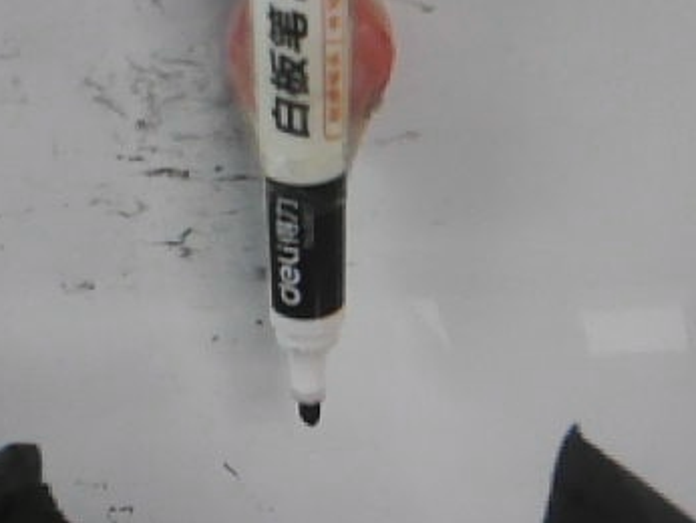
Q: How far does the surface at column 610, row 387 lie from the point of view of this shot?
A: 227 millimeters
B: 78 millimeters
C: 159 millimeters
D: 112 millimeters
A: A
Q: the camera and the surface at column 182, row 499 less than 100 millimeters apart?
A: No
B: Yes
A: A
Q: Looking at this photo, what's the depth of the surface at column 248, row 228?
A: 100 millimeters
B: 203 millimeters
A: B
